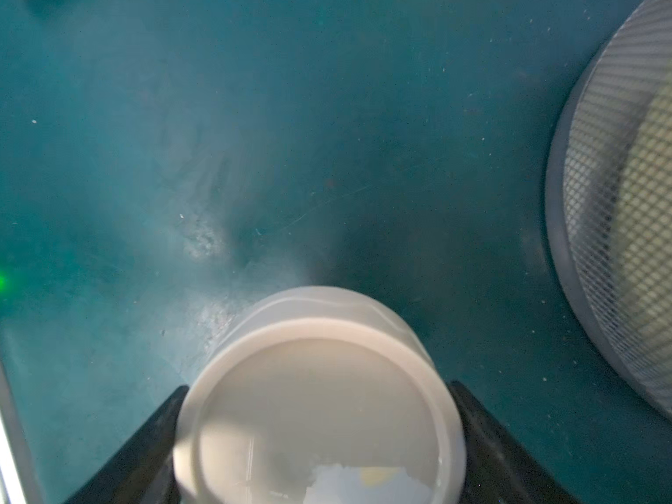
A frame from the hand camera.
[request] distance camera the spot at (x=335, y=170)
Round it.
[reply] 6 in
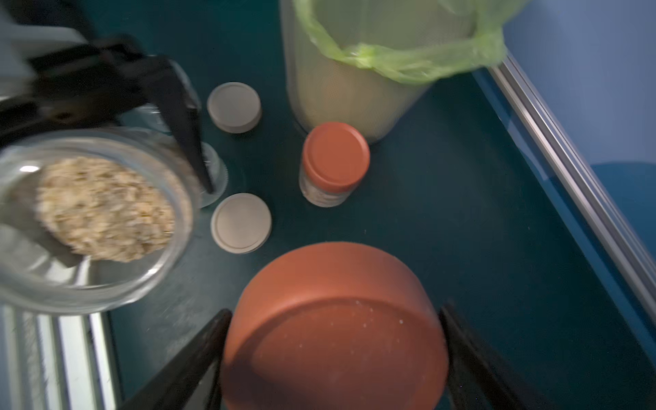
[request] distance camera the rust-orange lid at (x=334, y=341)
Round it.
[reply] 3 in
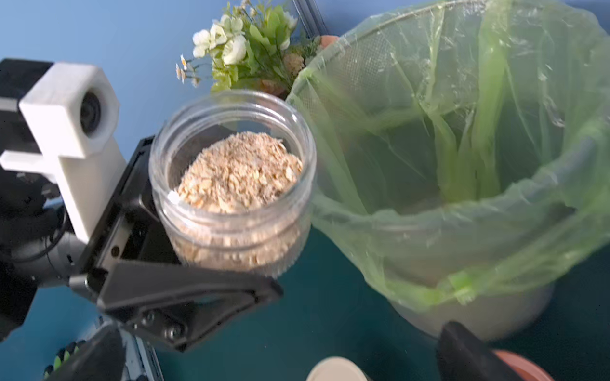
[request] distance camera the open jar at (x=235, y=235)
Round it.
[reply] 6 in
